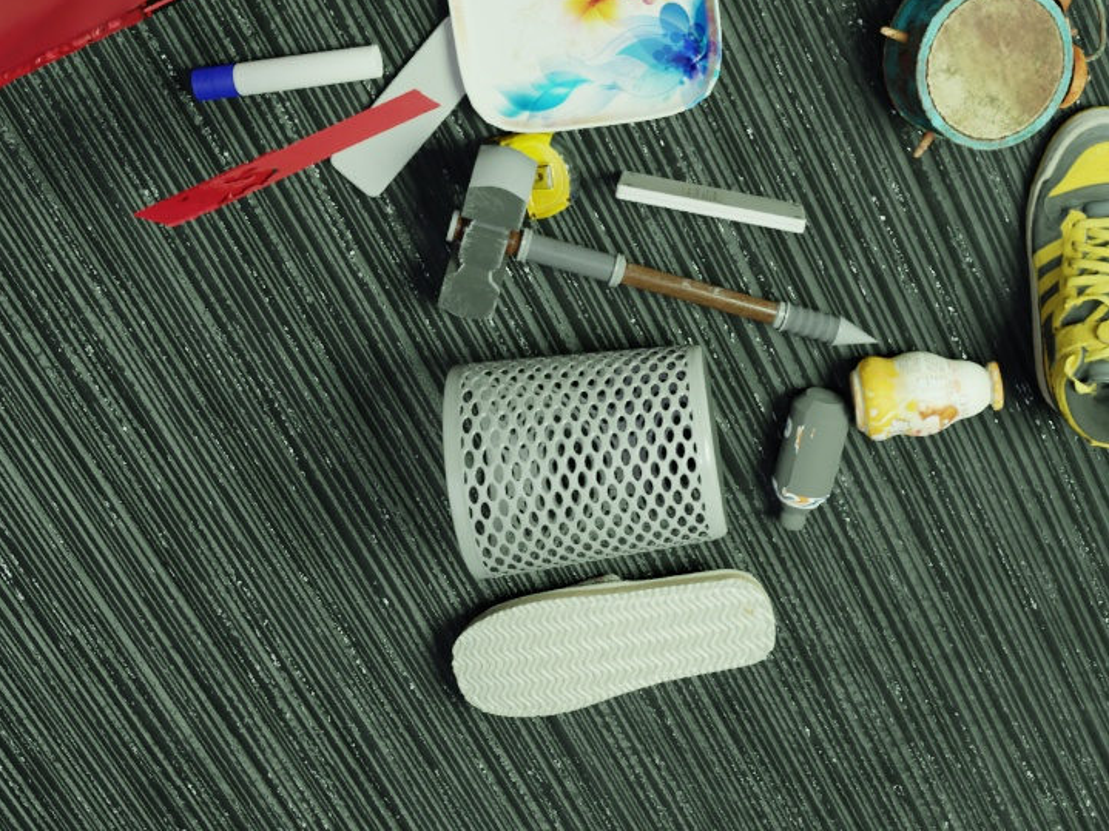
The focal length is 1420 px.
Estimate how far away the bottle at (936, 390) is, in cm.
105.0
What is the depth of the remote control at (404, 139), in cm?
103.3
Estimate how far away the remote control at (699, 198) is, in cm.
102.1
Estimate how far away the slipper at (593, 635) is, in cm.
113.0
